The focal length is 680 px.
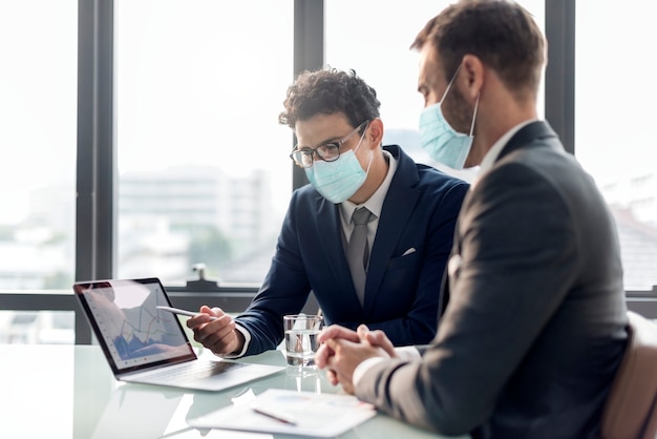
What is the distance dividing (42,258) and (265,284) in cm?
157

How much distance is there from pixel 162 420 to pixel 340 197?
1.08 metres

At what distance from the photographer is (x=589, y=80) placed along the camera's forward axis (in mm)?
2951

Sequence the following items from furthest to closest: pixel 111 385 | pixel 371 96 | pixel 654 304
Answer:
pixel 654 304, pixel 371 96, pixel 111 385

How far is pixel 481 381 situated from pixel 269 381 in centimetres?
66

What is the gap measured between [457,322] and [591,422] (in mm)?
303

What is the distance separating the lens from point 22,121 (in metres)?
3.26

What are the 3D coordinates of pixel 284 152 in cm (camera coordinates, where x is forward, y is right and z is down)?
(310, -20, -30)

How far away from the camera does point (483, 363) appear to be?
93 centimetres

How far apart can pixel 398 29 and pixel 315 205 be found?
46.6 inches

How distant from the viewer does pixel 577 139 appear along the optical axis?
296 centimetres

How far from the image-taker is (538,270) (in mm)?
921

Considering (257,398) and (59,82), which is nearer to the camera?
(257,398)

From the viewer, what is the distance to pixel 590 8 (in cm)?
295

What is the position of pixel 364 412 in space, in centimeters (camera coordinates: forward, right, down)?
(118, 6, 33)

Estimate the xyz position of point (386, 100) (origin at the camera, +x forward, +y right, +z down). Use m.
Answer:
(3.02, 0.26, -0.53)

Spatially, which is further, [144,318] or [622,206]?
[622,206]

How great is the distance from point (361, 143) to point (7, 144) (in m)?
1.99

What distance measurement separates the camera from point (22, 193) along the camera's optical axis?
3.26 metres

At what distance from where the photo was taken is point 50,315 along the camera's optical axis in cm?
320

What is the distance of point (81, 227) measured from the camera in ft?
10.3

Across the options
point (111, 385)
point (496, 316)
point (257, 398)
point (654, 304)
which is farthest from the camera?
point (654, 304)

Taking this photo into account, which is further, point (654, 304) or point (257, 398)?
point (654, 304)
